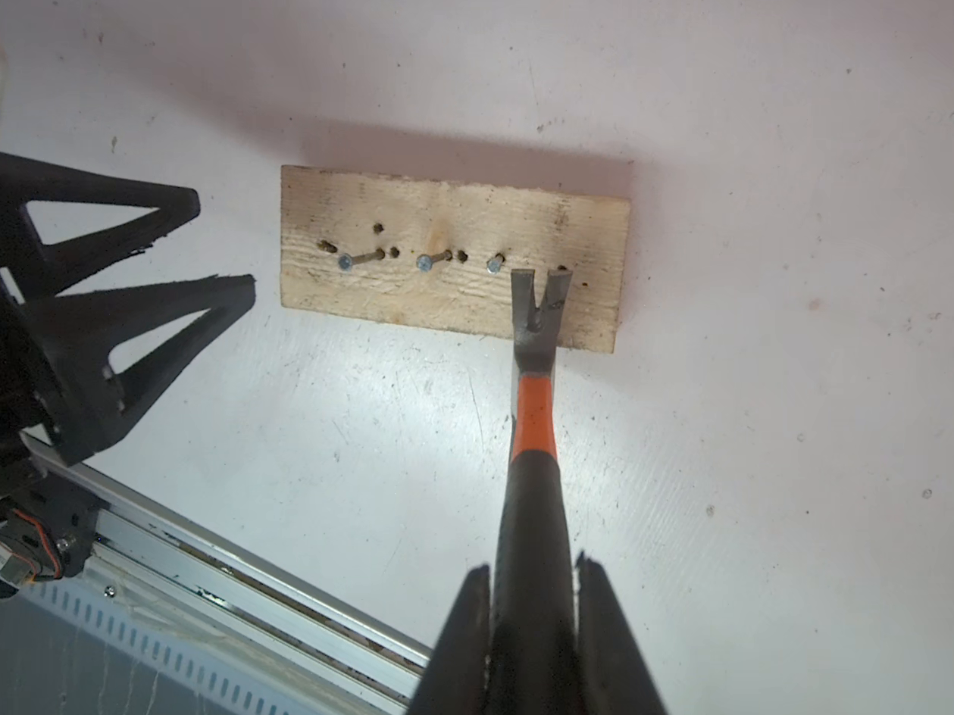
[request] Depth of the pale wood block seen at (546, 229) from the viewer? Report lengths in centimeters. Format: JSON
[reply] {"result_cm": 27.7}
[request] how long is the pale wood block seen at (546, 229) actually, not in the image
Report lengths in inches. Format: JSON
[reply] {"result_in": 7.9}
